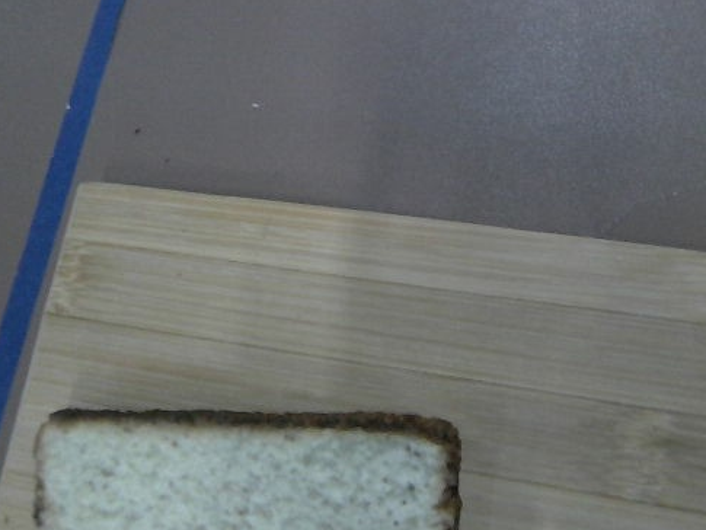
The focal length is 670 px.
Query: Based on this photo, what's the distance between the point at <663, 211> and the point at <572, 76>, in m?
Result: Straight line: 0.051 m.
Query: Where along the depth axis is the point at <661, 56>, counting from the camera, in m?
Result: It's roughly 0.205 m from the lens.
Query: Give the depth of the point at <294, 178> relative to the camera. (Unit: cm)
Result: Approximately 21.8 cm.
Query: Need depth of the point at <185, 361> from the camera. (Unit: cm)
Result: Around 19.2 cm.
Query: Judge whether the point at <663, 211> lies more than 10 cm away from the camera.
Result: yes
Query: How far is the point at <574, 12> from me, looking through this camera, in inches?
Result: 8.4 in.
